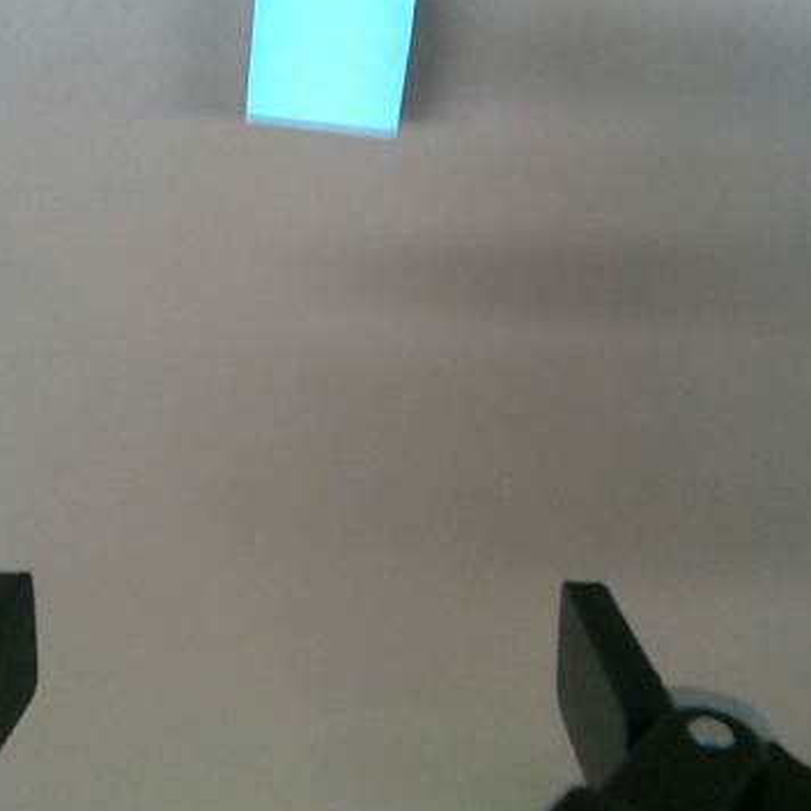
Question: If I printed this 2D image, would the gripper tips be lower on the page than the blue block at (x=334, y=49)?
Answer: Yes.

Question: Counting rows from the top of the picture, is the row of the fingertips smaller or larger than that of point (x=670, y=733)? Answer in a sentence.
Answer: The row number is smaller for the fingertips.

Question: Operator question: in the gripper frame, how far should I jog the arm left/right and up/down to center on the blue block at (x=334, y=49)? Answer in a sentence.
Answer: The sideways and vertical offset from the gripper's axis to the blue block at (x=334, y=49) is 0.2 centimeters right and 14.2 centimeters up.

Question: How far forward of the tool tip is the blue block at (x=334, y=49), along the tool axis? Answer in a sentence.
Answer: Projected onto the approach axis, the distance from the fingertips to the blue block at (x=334, y=49) comes to 19.7 centimeters.

